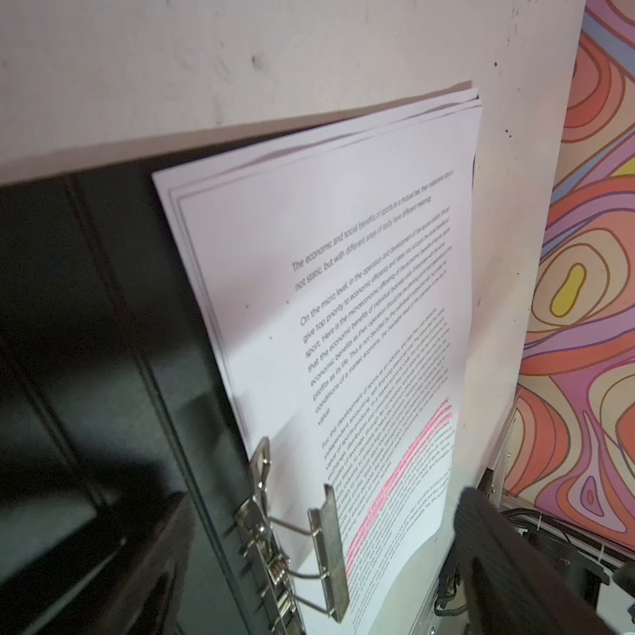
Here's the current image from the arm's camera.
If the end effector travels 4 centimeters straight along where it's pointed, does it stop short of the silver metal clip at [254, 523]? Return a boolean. False
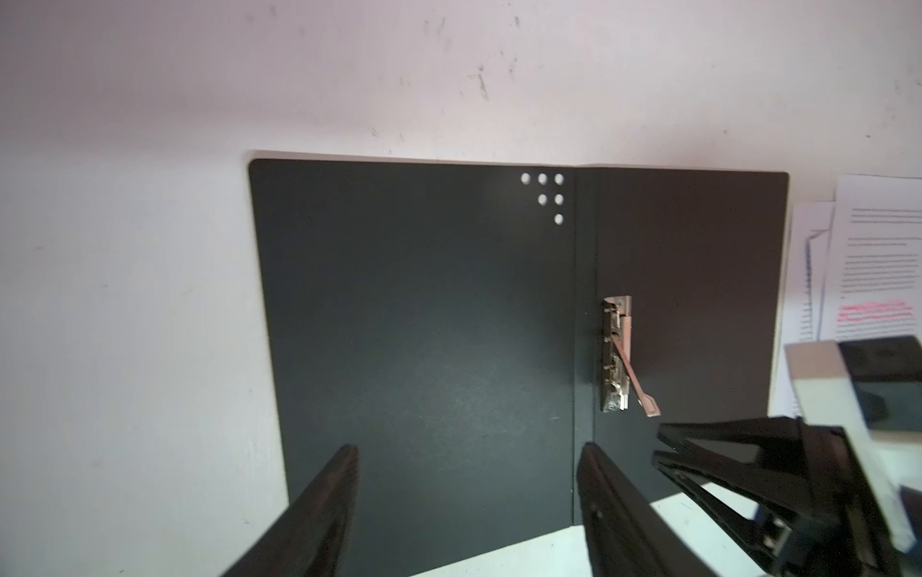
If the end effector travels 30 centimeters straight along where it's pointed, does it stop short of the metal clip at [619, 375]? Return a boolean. False
